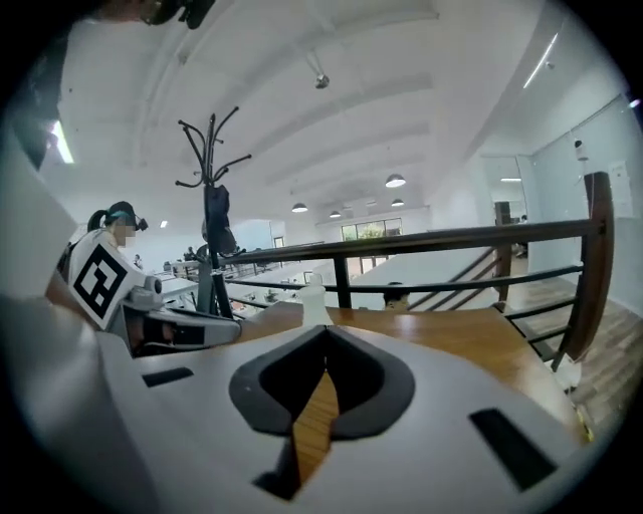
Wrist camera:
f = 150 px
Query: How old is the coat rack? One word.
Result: Unknown
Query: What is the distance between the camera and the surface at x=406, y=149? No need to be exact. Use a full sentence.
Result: The camera's distance to the surface at x=406, y=149 comes out to 3.4 m.
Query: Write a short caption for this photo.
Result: A fisheye view of a bright white room with a railing, a coat rack and a person wearing headgear.
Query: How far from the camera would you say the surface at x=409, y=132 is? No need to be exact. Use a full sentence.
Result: The surface at x=409, y=132 is at a depth of 2.8 m.
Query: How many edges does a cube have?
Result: A cube has 12 edges.
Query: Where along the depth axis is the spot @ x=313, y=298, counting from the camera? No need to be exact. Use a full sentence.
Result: The depth of the spot @ x=313, y=298 is 0.3 m.
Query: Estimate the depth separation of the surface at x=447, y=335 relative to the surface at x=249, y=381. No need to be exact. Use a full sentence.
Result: The depth offset of the surface at x=447, y=335 relative to the surface at x=249, y=381 is 0.3 m.
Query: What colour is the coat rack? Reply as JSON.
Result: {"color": "black"}
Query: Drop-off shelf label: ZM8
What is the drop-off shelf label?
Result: The drop-off shelf label is ZM8.
